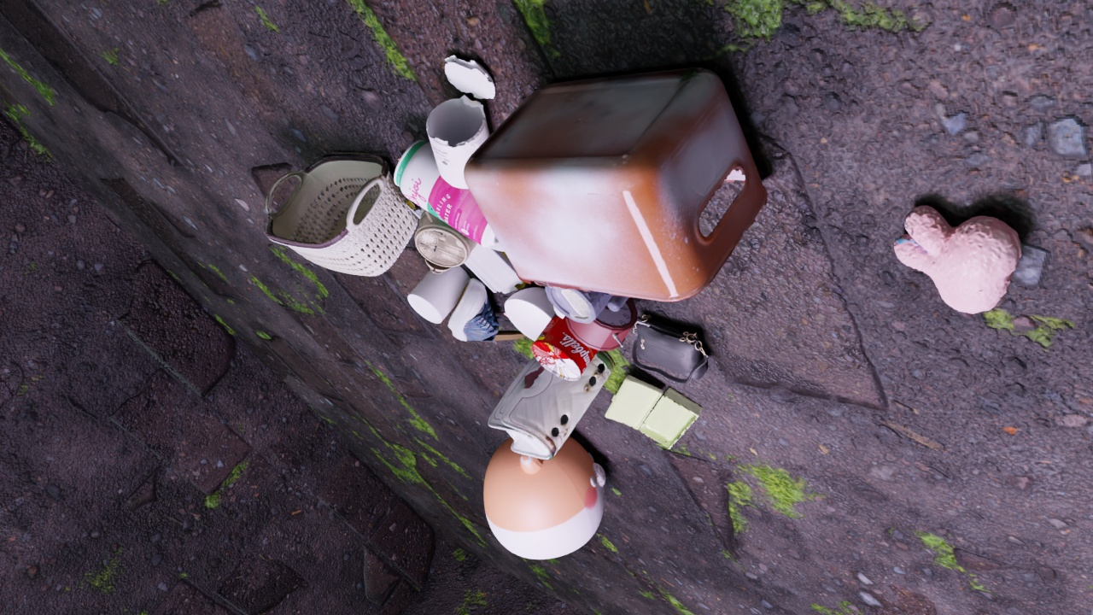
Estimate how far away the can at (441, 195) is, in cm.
108.5
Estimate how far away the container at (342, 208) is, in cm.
127.2
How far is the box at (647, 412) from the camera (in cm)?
133.4
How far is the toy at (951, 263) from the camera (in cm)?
70.6
